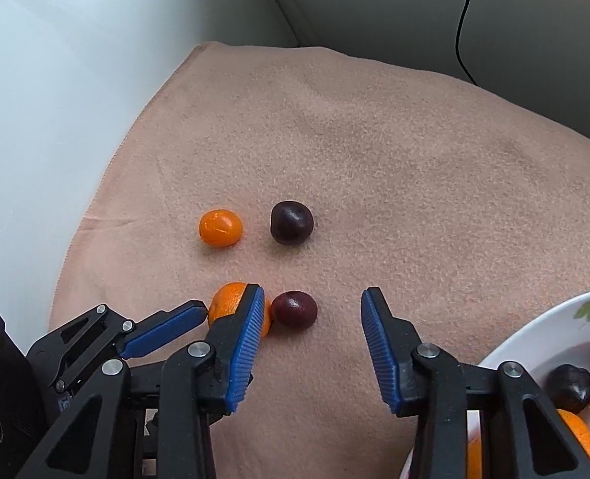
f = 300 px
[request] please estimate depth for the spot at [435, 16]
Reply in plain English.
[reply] The spot at [435, 16] lies at roughly 21.4 cm from the camera.
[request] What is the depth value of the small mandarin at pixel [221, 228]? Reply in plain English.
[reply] The z-distance from the camera to the small mandarin at pixel [221, 228] is 17.8 cm.
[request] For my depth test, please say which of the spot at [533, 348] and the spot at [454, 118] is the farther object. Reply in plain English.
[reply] Of the spot at [533, 348] and the spot at [454, 118], the camera is farther from the spot at [454, 118].
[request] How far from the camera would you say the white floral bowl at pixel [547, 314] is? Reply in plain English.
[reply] The photo places the white floral bowl at pixel [547, 314] at a depth of 8.3 cm.
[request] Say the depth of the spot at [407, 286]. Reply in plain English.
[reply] The distance between the lens and the spot at [407, 286] is 14.1 cm.
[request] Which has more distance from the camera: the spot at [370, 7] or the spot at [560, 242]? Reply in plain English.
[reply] Depth comparison of the spot at [560, 242] and the spot at [370, 7]: the farther is the spot at [370, 7].
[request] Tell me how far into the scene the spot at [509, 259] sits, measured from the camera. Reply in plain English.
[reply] The photo places the spot at [509, 259] at a depth of 12.0 cm.
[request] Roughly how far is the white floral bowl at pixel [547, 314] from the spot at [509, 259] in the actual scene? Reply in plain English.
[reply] Measured point to point, the white floral bowl at pixel [547, 314] and the spot at [509, 259] are 4.3 cm apart.
